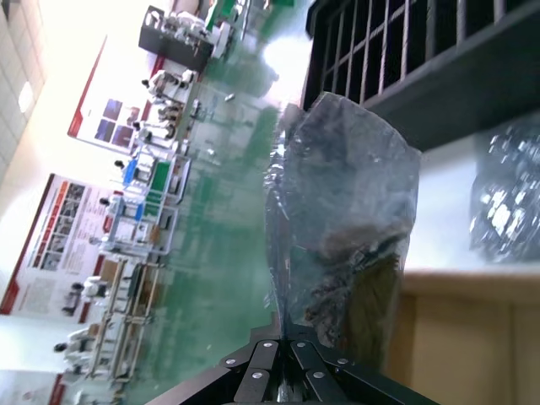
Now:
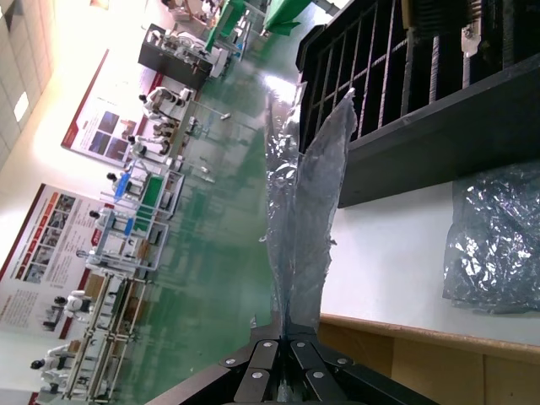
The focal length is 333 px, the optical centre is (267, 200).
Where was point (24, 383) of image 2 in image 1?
[48, 365]
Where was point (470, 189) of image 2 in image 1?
[493, 140]
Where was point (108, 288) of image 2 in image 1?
[122, 273]
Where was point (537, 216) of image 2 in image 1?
out of view
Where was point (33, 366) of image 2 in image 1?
[56, 349]
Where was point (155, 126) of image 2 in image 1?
[160, 111]
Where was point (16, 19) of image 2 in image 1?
[13, 7]
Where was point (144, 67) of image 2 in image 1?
[145, 52]
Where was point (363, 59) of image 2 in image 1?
[378, 15]
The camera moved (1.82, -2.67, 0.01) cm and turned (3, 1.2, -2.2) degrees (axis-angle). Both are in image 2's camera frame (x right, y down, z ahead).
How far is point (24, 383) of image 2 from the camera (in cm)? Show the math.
Same point in image 1: (48, 365)
Lens distortion: small
Without the rotation = (48, 365) rotated by (-3, -1.2, 2.2) degrees = (25, 381)
Shift in y = 381 - 383 = -2 px, too small to triangulate
Depth by eye ≈ 594.5 cm
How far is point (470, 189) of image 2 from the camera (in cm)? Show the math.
Same point in image 1: (493, 140)
Lens distortion: small
Without the rotation = (493, 140) rotated by (-3, -1.2, 2.2) degrees = (483, 167)
Shift in y = 167 - 189 = -22 px
Pixels from centre = 167 - 200 = -33 px
Depth = (focal length * move down - pixels from centre * move ahead) / shift = (333 * (-2.67) - (-33) * 0.01) / (-22) = (-889.11 - (-0.33)) / (-22) = -888.78 / (-22) = 40.4 cm
